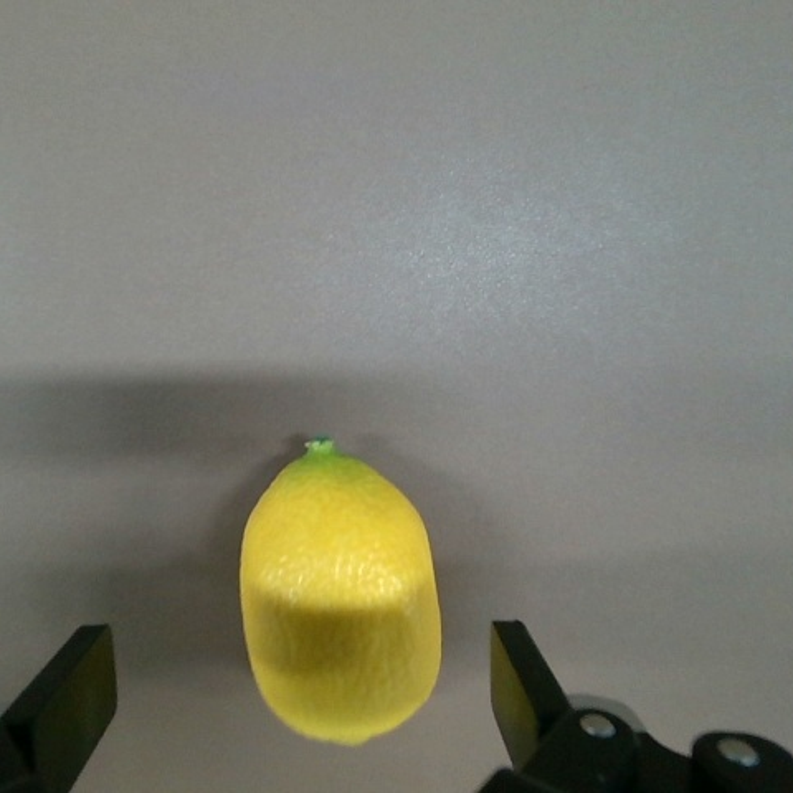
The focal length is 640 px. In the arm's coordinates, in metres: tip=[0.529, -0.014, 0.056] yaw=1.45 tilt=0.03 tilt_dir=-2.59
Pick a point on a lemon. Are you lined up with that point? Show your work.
Lemon: pixel (336, 565)
Going straight down, the gripper lands at: (304, 628)
Gap right in the picture ≈ 0.009 m
Gap up in the picture ≈ 0.015 m
Picture right, in the arm's axes = (cos(yaw), sin(yaw)) = (cos(1.45), sin(1.45)) = (0.121, 0.993)
Picture up, in the arm's axes = (-sin(yaw), cos(yaw)) = (-0.993, 0.121)
Move = gap right × picture right + gap up × picture up = 0.009 × (0.121, 0.993) + 0.015 × (-0.993, 0.121) = (-0.014, 0.011) m
Goal = tip + move = (0.529, -0.014) + (-0.014, 0.011) = (0.515, -0.003) m
Distance to move = √((-0.014)² + 0.011²) = 0.018 m
Lined up (within 0.02 m)? 0.018 < 0.02, so yes
